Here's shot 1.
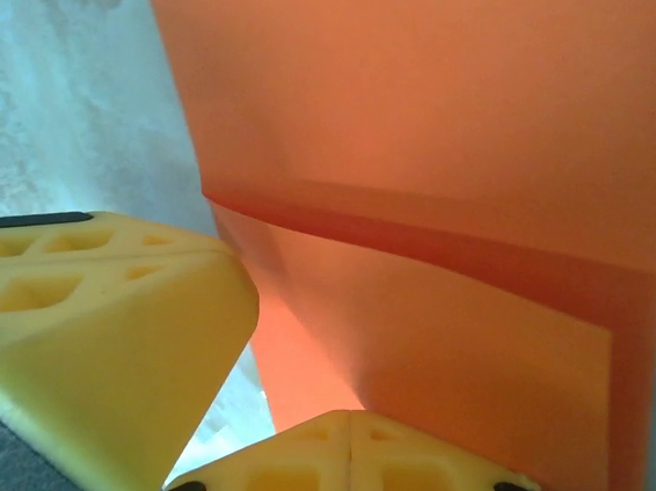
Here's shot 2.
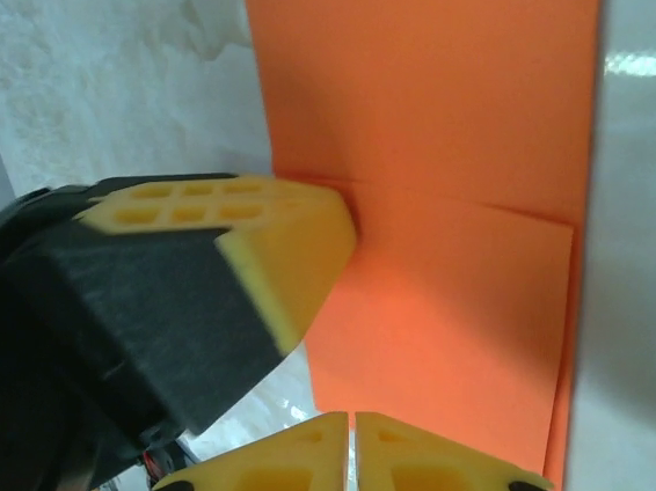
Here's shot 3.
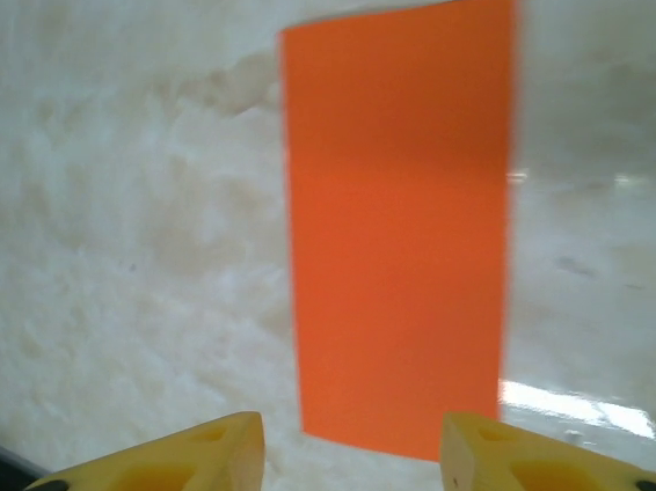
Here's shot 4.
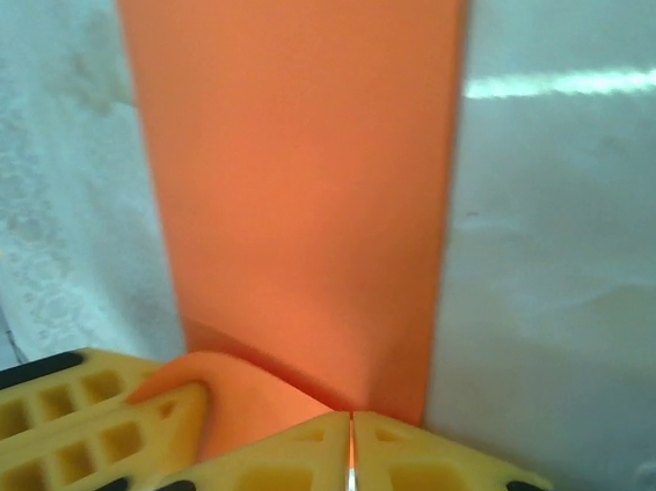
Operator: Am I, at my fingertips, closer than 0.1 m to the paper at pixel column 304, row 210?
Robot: Yes.
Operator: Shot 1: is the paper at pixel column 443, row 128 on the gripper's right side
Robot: Yes.
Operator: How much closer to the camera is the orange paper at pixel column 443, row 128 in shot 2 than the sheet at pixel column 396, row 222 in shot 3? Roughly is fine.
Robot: 0.09 m.
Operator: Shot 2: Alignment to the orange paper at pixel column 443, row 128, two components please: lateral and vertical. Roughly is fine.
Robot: 0.02 m right, 0.05 m up.
